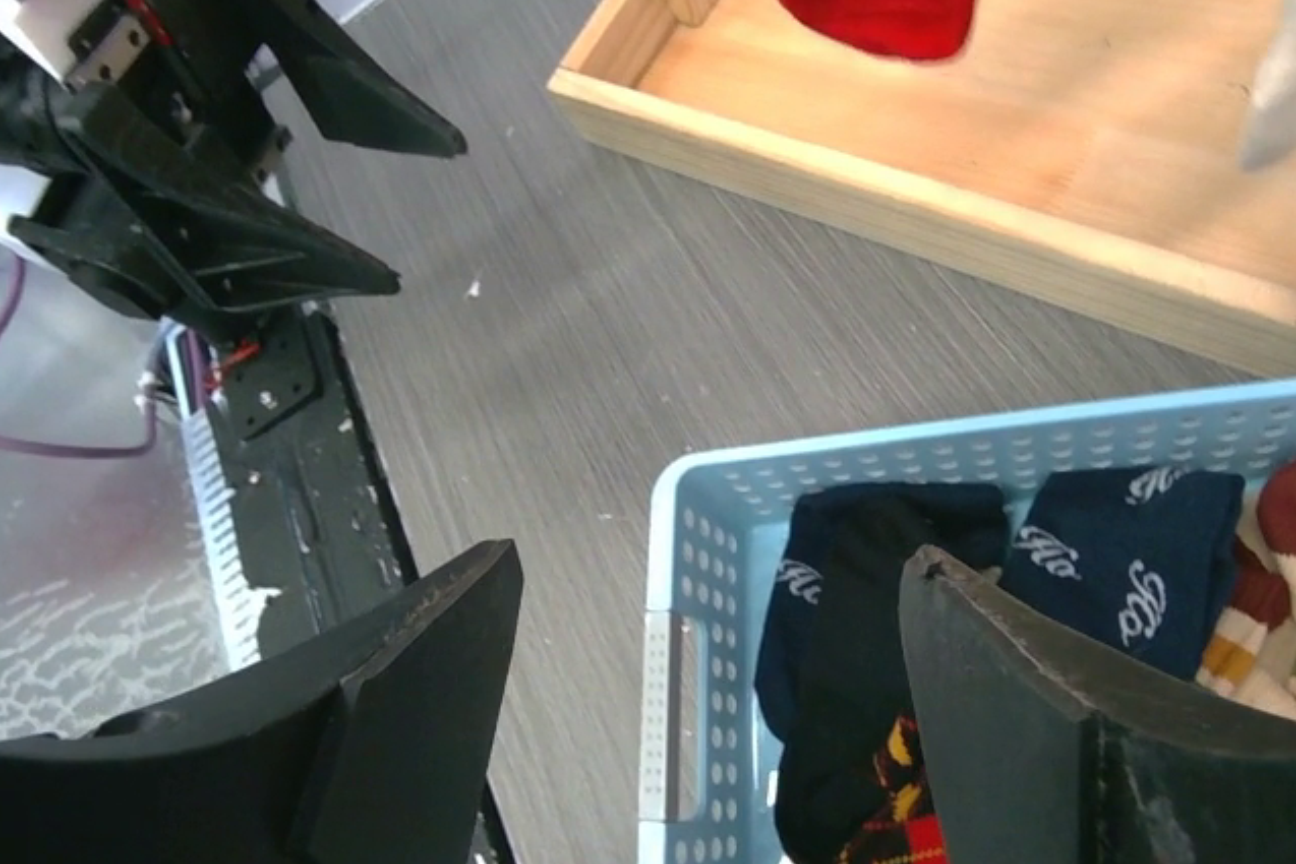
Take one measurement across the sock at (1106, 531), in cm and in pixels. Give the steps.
Physical span: about 7.7 cm
Opposite edges: (1036, 501), (1232, 587)
Span in the image = sqrt((1232 - 1036)^2 + (587 - 501)^2) = 214 px
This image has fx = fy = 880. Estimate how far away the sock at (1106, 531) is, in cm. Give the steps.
Distance = focal length * physical span / span in the image = 880 * 7.7 / 214 = 31.7 cm
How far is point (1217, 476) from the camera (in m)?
0.316
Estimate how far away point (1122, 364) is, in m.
0.402
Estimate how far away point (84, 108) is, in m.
0.294
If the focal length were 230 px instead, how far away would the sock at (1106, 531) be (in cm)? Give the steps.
Distance = focal length * physical span / span in the image = 230 * 7.7 / 214 = 8.3 cm
